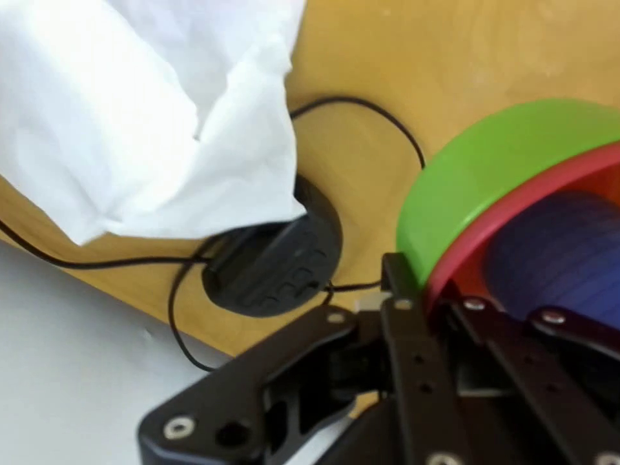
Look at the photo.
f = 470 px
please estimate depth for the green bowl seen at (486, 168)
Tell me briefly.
Looks like 13.4cm.
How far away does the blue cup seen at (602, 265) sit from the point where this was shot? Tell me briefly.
13.8cm, roughly.
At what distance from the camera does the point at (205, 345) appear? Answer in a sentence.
It's roughly 40.0cm from the lens.
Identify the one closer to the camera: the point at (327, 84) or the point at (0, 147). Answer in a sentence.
The point at (0, 147) is nearer the lens.
